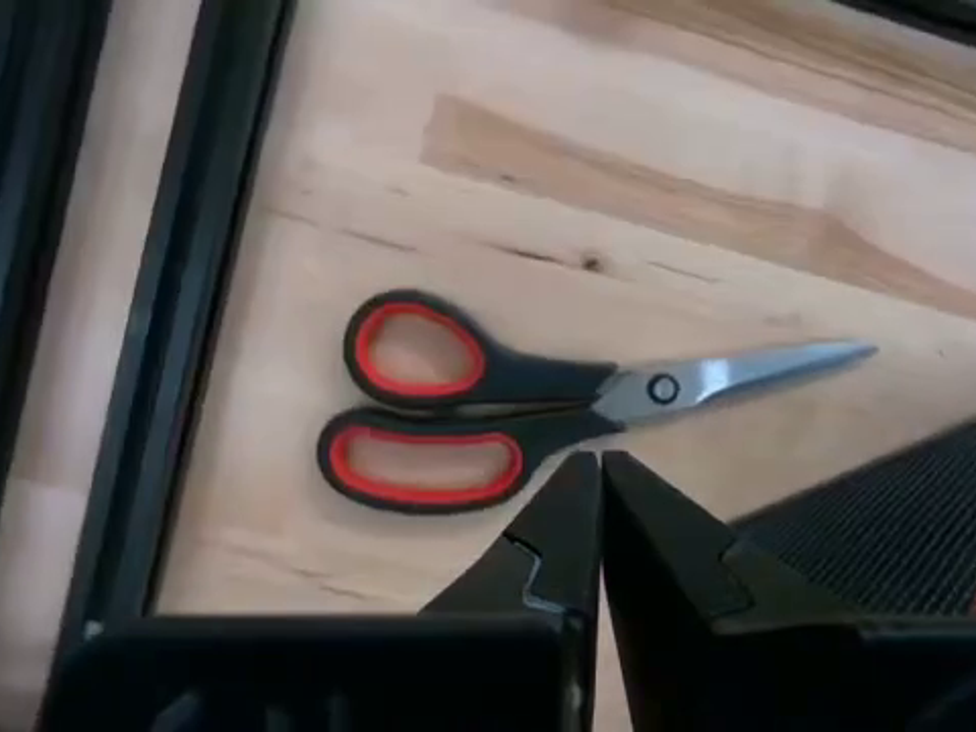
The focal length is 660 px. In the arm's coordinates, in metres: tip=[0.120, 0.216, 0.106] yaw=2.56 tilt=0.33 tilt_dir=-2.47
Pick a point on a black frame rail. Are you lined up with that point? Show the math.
Black frame rail: at (147, 495)
Spot straight below the gripper: (547, 419)
Offset right in the picture ≈ -0.126 m
Offset up in the picture ≈ -0.021 m
Picture right, in the arm's axes = (cos(yaw), sin(yaw)) = (cos(2.56), sin(2.56)) = (-0.836, 0.549)
Picture up, in the arm's axes = (-sin(yaw), cos(yaw)) = (-0.549, -0.836)
Move = offset right · picture right + offset up · picture up = -0.126 · (-0.836, 0.549) + (-0.021) · (-0.549, -0.836) = (0.117, -0.052) m
Goal = tip + move = (0.120, 0.216) + (0.117, -0.052) = (0.237, 0.164) m
Distance to move = √(0.117² + (-0.052)²) = 0.128 m
Lined up (within 0.02 m)? 0.128 ≥ 0.02, so no
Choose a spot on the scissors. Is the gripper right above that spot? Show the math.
Scissors: at (584, 399)
Spot straight below the gripper: (547, 419)
Offset right in the picture ≈ 0.013 m
Offset up in the picture ≈ 0.006 m
Picture right, in the arm's axes = (cos(yaw), sin(yaw)) = (cos(2.56), sin(2.56)) = (-0.836, 0.549)
Picture up, in the arm's axes = (-sin(yaw), cos(yaw)) = (-0.549, -0.836)
Move = offset right · picture right + offset up · picture up = 0.013 · (-0.836, 0.549) + 0.006 · (-0.549, -0.836) = (-0.014, 0.002) m
Goal = tip + move = (0.120, 0.216) + (-0.014, 0.002) = (0.106, 0.218) m
Distance to move = √((-0.014)² + 0.002²) = 0.014 m
Lined up (within 0.02 m)? 0.014 < 0.02, so yes
